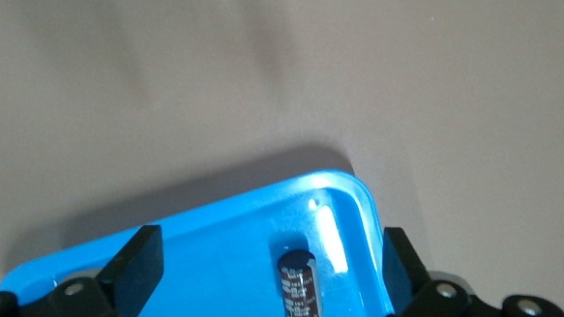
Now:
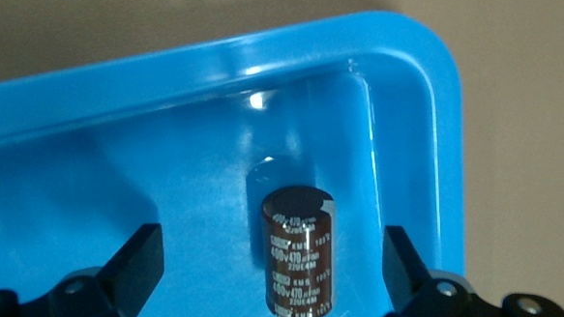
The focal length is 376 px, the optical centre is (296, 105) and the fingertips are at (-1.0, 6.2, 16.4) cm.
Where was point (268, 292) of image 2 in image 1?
[285, 310]
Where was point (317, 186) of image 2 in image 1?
[310, 250]
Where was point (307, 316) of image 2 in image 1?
out of view
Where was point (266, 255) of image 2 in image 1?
[281, 289]
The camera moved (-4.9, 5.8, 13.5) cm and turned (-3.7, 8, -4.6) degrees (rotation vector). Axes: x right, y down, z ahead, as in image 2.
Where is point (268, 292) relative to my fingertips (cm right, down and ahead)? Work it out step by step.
Match in image 1: (285, 310)
Lens distortion: small
Without the rotation = (285, 310) rotated by (3.7, -8, 4.6) degrees = (218, 279)
Disparity in x = 218 - 268 = -50 px
Pixels from centre = 218 - 296 = -78 px
Depth = (focal length * move right - pixels from centre * move ahead) / disparity = (376 * (-4.9) - (-78) * 13.5) / (-50) = (-1842.4 - (-1053)) / (-50) = -789.4 / (-50) = 15.8 cm
Right of the camera = (x - centre x) * depth / focal length = (268 - 296) * 15.8 / 376 = -1.2 cm
Down from the camera = (y - centre y) * depth / focal length = (292 - 105) * 15.8 / 376 = 7.9 cm
From the fingertips = (right, down, depth) - fingertips = (-1.2, 7.9, 15.8) - (-1.0, 6.2, 16.4) = (-0.2, 1.7, -0.6) cm
Is that point where the fingertips would close? maybe
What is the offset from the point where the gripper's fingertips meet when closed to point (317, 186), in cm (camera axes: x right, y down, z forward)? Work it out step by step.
Match in image 1: (310, 250)
Lens distortion: small
Without the rotation = (310, 250) rotated by (3.7, -8, 4.6) degrees = (247, 222)
Disparity in x = 247 - 317 = -70 px
Pixels from centre = 247 - 296 = -49 px
Depth = (focal length * move right - pixels from centre * move ahead) / disparity = (376 * (-4.9) - (-49) * 13.5) / (-70) = (-1842.4 - (-661.5)) / (-70) = -1180.9 / (-70) = 16.9 cm
Right of the camera = (x - centre x) * depth / focal length = (317 - 296) * 16.9 / 376 = 0.9 cm
Down from the camera = (y - centre y) * depth / focal length = (186 - 105) * 16.9 / 376 = 3.6 cm
From the fingertips = (right, down, depth) - fingertips = (0.9, 3.6, 16.9) - (-1.0, 6.2, 16.4) = (1.9, -2.6, 0.5) cm
Is that point where the fingertips would close? no
